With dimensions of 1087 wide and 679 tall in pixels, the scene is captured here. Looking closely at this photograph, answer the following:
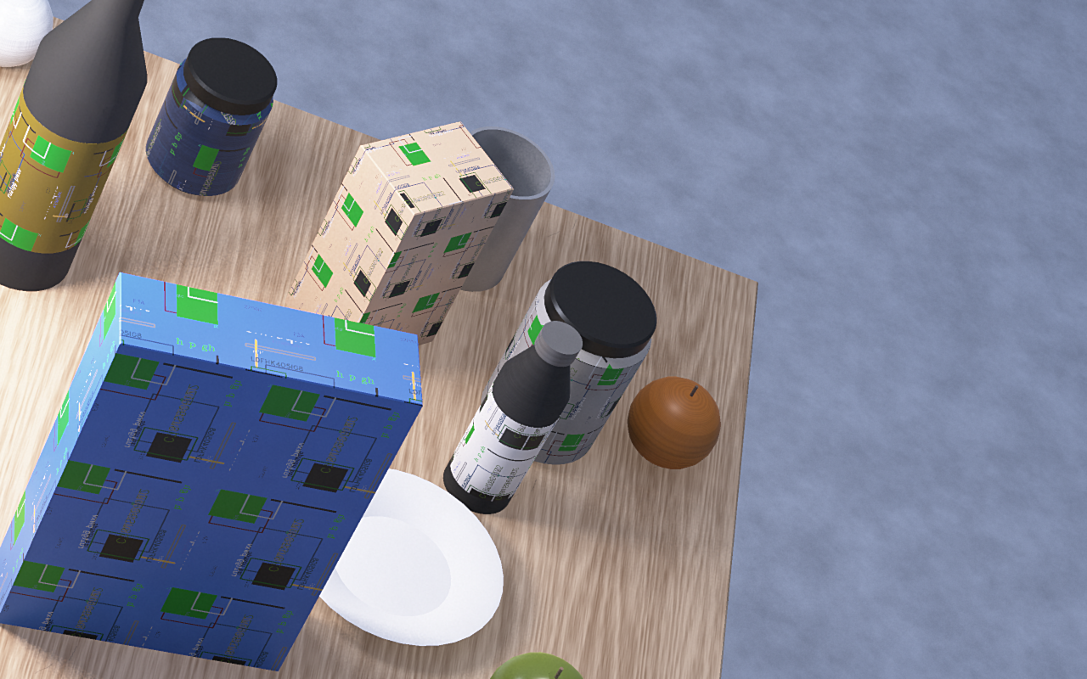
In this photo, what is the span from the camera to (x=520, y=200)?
8.218ft

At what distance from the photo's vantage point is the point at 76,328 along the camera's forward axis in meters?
2.393

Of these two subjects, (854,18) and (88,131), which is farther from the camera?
(854,18)

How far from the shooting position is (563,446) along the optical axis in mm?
2459

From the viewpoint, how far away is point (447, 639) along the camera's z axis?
2.308 meters

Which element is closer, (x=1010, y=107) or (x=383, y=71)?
(x=383, y=71)

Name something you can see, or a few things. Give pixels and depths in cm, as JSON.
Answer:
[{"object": "plate", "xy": [417, 567], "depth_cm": 235.9}, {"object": "bottle", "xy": [514, 421], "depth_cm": 235.5}]

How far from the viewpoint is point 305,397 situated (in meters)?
2.059

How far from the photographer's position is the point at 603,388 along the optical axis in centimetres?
241.8

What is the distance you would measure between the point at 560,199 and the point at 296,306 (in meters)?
1.200

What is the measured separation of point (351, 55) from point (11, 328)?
1.355 meters

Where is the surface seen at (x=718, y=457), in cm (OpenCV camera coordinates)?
(13.0, 8.7, 255.4)

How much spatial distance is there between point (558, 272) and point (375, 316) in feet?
0.438

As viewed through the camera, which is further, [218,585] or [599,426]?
[599,426]

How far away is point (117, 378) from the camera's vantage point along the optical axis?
203.3 cm

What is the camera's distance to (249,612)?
2.206 metres

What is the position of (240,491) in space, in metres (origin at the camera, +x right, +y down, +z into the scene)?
(-0.187, 0.094, 2.118)

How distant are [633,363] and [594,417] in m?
0.056
